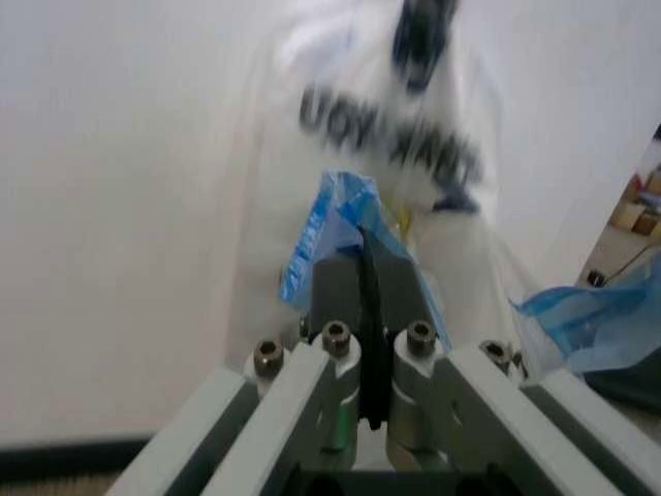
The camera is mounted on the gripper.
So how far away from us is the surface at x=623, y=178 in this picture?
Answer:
59.8 centimetres
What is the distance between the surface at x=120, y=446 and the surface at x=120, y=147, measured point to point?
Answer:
32.1 centimetres
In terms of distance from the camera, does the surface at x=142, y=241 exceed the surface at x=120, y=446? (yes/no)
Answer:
No
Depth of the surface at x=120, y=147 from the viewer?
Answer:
32.9 centimetres
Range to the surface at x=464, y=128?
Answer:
39.8 centimetres
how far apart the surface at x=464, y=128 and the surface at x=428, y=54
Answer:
8.7 centimetres
